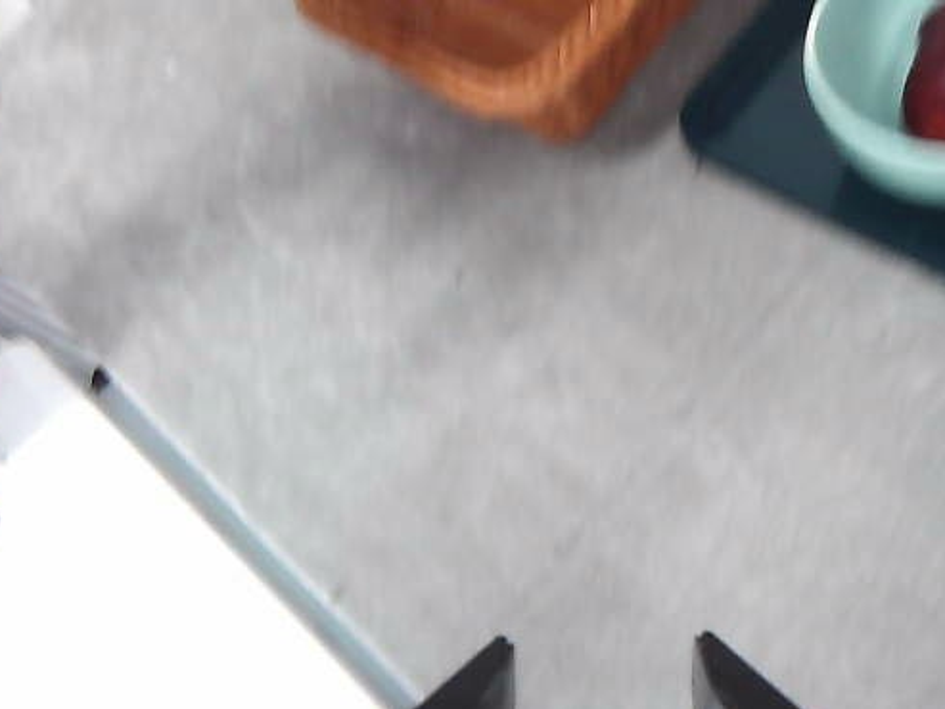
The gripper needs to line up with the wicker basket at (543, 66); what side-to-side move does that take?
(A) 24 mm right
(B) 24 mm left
(B) 24 mm left
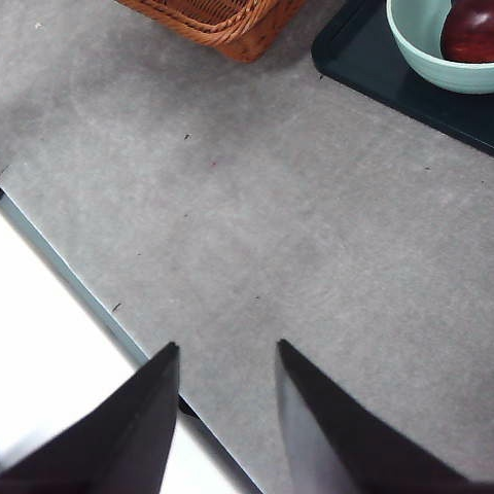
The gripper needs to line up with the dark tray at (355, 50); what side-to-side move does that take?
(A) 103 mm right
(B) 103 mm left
(A) 103 mm right
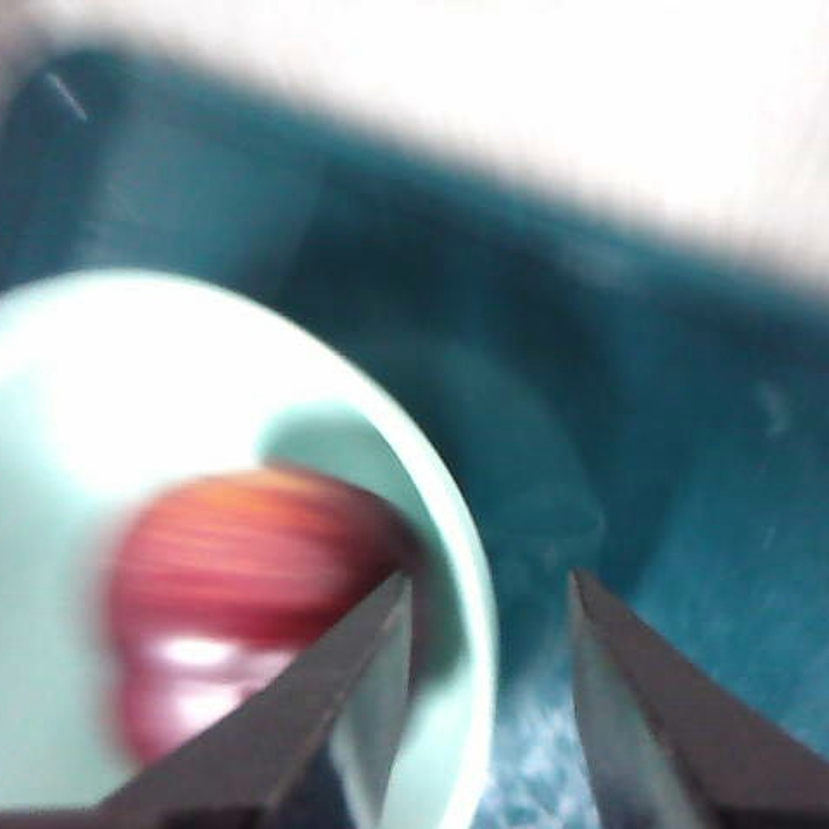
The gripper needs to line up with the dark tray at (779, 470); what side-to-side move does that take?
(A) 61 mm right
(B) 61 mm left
(A) 61 mm right
